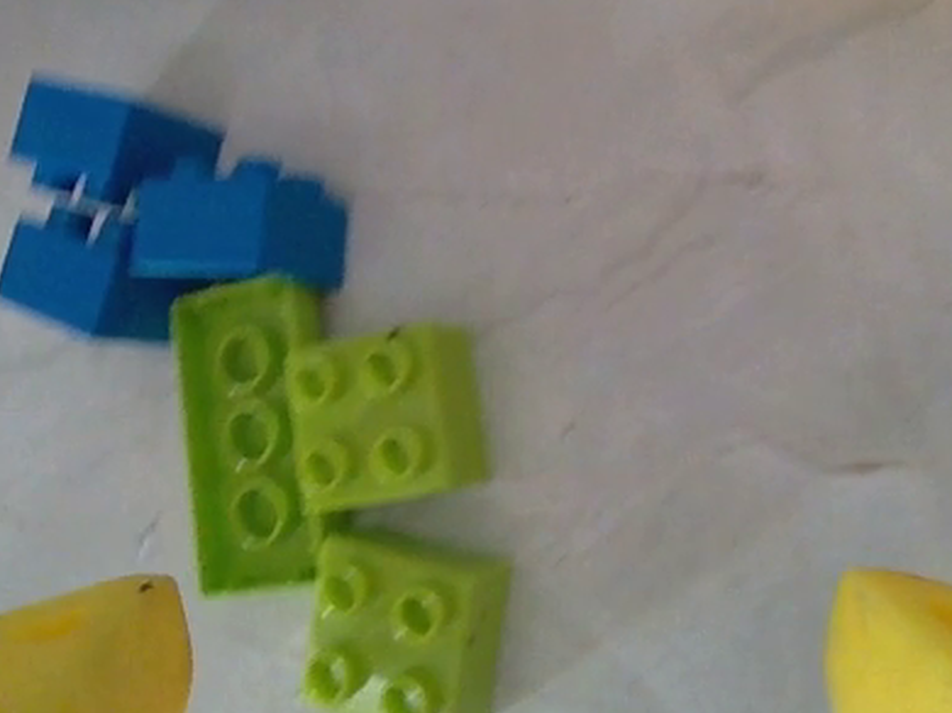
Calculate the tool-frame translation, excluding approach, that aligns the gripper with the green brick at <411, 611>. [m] You'd move 0.016 meters left and 0.059 meters down.
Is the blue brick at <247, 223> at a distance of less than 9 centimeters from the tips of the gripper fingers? no
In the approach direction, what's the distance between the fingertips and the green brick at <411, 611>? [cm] Something like 5.8 centimeters.
